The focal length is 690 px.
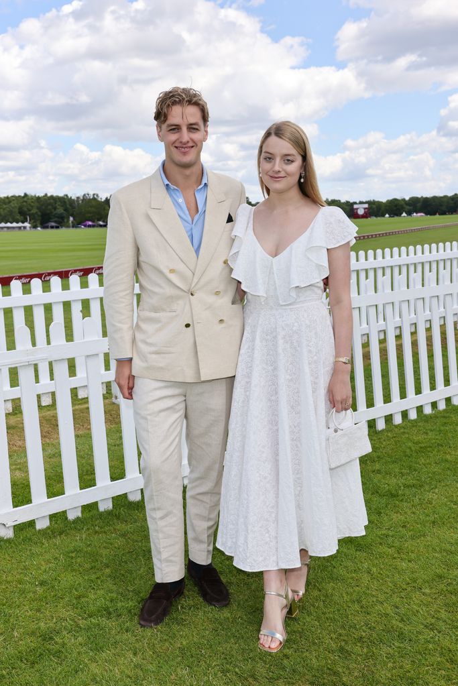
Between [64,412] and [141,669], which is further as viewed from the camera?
[64,412]

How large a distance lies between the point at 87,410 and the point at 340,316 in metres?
4.99

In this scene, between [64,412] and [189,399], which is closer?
[189,399]

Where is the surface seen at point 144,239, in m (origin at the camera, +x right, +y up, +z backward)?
(-0.39, 0.47, -3.15)

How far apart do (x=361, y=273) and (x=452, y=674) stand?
7229 millimetres

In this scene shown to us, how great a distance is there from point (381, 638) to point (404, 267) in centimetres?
696

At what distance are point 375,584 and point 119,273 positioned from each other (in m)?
2.07

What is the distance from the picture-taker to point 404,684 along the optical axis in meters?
2.83

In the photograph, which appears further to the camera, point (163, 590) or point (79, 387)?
point (79, 387)

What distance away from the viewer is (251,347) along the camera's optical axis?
318 centimetres

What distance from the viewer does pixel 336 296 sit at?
3.17m

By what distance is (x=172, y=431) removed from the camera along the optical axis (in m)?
3.32

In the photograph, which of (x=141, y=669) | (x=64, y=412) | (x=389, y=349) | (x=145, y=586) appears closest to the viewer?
(x=141, y=669)

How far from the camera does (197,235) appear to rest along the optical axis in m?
3.25

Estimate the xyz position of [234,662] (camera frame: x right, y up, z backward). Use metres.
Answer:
(0.02, -1.39, -2.99)

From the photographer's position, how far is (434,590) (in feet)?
11.5

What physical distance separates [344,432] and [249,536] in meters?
0.65

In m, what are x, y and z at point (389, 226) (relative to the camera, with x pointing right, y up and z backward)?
(14.39, 10.48, -61.78)

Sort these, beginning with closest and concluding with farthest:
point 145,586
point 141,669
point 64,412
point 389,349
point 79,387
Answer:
point 141,669, point 145,586, point 64,412, point 389,349, point 79,387

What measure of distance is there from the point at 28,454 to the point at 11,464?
5.58 feet

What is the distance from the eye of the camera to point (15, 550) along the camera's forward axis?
420 cm

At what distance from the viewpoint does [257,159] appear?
3205 mm

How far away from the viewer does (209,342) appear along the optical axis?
3188 millimetres
